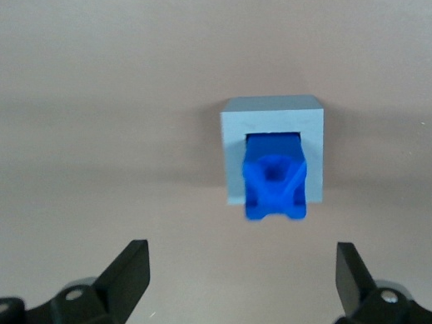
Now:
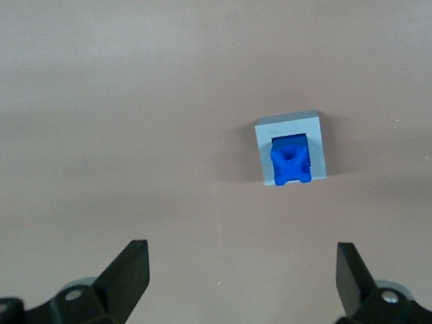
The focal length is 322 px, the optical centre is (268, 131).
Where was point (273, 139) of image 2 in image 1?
[248, 136]
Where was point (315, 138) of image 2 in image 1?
[314, 142]
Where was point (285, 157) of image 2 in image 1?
[268, 176]
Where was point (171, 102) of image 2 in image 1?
[94, 57]
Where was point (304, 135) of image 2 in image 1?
[297, 135]
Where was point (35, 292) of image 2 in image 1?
out of view
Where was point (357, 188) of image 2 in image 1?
[354, 209]
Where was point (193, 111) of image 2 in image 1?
[129, 75]
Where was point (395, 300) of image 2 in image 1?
on the gripper
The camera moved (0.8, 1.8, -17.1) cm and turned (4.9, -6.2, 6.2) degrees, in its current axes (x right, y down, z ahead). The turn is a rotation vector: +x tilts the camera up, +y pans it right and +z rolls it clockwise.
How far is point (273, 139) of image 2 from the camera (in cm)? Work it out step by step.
Match in image 1: (248, 136)
Lens distortion: small
With the camera's turn undone = (248, 136) rotated by (-4.9, 6.2, -6.2) degrees = (285, 164)
Disparity in y = 164 - 139 = 25 px
Pixels from centre = 164 - 131 = 33 px
Depth = (focal length * move down - pixels from centre * move ahead) / disparity = (322 * 1.8 - 33 * (-17.1)) / 25 = (579.6 - (-564.3)) / 25 = 1143.9 / 25 = 45.8 cm
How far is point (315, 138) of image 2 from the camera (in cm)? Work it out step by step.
Match in image 1: (314, 142)
Lens distortion: small
With the camera's turn undone = (314, 142) rotated by (-4.9, 6.2, -6.2) degrees = (353, 163)
Disparity in x = 353 - 315 = 38 px
Pixels from centre = 353 - 268 = 85 px
Depth = (focal length * move right - pixels from centre * move ahead) / disparity = (322 * 0.8 - 85 * (-17.1)) / 38 = (257.6 - (-1453.5)) / 38 = 1711.1 / 38 = 45.0 cm
